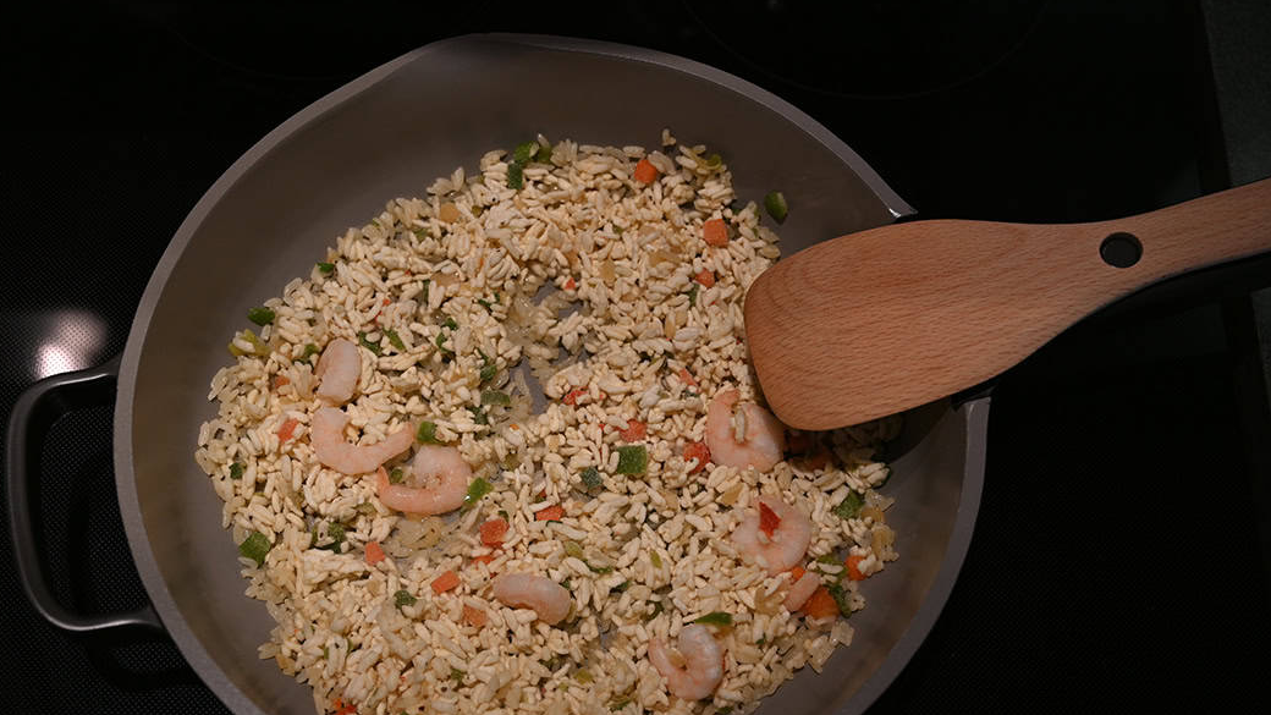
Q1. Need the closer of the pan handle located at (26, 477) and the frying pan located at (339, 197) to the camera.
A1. The pan handle

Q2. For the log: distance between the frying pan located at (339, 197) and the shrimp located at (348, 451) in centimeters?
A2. 9.4 cm

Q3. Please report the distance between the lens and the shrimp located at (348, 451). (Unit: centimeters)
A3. 42.2 cm

